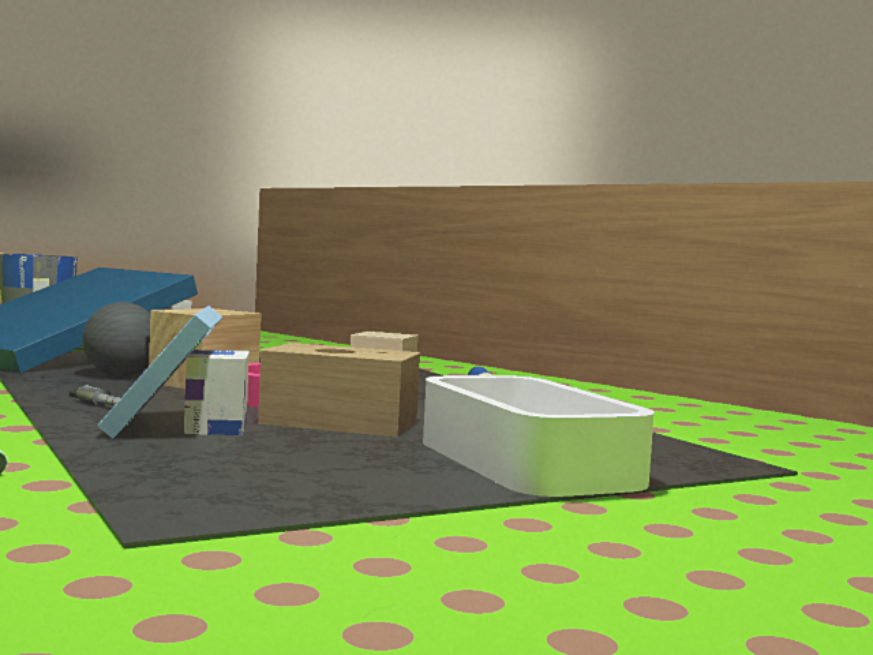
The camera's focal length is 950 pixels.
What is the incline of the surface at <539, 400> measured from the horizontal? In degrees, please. 90°.
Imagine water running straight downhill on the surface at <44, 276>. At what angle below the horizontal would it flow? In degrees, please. 86°.
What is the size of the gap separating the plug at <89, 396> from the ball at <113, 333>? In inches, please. 4 in.
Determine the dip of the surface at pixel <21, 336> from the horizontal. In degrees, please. 19°.
